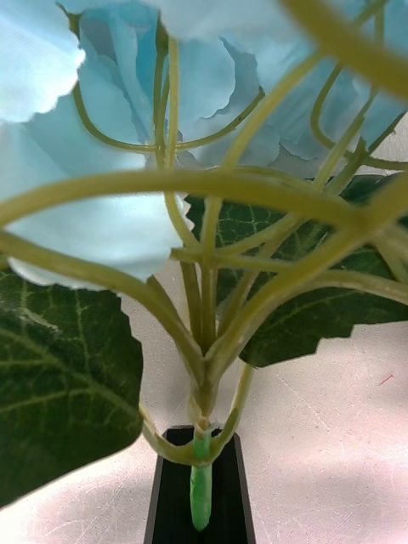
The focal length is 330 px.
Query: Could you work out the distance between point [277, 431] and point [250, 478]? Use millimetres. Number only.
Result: 18
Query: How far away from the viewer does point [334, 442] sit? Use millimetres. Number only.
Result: 110
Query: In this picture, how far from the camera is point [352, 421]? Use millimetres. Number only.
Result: 109
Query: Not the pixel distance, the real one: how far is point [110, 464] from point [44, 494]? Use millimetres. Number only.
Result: 22
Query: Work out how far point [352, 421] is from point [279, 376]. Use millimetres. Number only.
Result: 31
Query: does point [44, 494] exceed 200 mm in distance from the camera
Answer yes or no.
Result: no
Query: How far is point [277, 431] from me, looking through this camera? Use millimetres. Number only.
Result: 106
